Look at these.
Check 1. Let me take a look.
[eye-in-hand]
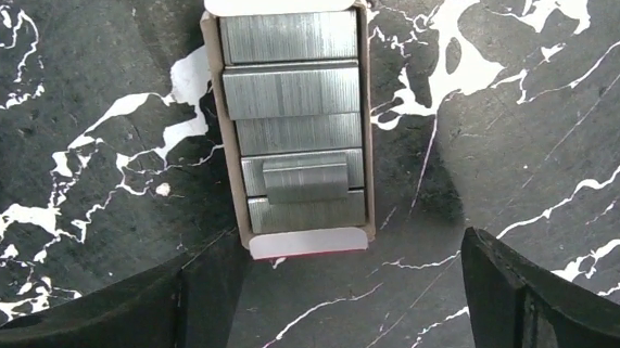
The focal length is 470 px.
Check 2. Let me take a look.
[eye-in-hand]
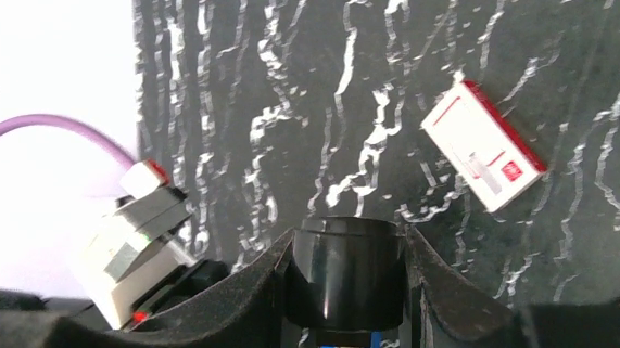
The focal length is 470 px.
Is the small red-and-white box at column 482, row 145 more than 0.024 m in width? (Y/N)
Y.
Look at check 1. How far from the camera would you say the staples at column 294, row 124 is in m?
0.130
